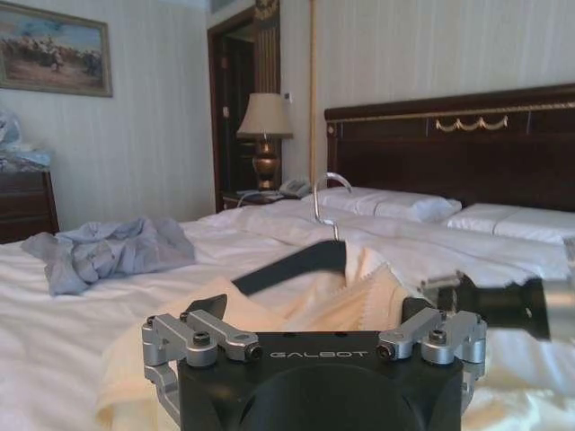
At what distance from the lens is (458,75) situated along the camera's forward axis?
1.76m

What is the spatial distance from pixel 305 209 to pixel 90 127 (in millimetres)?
2269

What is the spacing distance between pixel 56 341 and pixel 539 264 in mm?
1065

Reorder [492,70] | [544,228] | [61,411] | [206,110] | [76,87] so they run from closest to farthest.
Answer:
1. [61,411]
2. [544,228]
3. [492,70]
4. [76,87]
5. [206,110]

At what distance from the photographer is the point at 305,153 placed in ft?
8.75

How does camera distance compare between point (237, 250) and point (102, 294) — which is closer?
point (102, 294)

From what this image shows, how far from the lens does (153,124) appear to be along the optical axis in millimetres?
3268

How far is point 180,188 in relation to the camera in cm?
353.0

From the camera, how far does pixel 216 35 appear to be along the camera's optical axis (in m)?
3.36

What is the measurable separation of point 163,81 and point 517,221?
3.09m

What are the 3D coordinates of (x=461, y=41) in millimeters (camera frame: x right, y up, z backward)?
(851, 881, -1735)

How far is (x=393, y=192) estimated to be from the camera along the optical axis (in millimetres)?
1998

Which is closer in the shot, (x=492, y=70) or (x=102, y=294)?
(x=102, y=294)

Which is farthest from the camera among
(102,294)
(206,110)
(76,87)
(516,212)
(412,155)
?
(206,110)

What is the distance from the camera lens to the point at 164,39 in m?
3.21

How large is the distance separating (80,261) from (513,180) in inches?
68.23

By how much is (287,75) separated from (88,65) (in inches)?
64.04

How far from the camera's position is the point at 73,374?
1.769 ft

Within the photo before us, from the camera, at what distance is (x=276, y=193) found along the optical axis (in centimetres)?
246.6

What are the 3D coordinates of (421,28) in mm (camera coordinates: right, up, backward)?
(707, 1022, -1872)

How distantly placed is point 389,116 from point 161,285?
163.0cm

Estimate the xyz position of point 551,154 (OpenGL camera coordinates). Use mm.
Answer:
(1109, 277, -1488)
